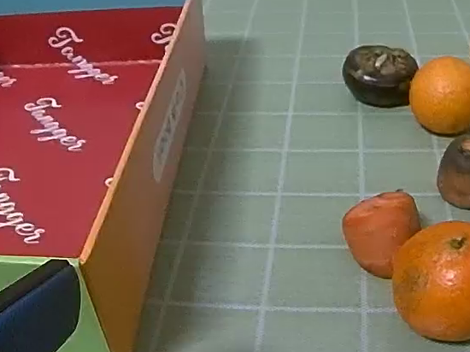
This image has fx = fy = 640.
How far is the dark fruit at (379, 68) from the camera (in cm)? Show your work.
Real size ≈ 3.2 cm
Edge pixels: (374, 106), (383, 46)
Size in pixels = √((383 − 374)² + (106 − 46)²) = 61 px
Depth = focal length × real size ÷ size in pixels = 640 × 3.2 ÷ 61 = 33.6 cm
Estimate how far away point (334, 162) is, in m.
0.292
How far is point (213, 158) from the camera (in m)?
0.300
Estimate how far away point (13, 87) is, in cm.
35.7
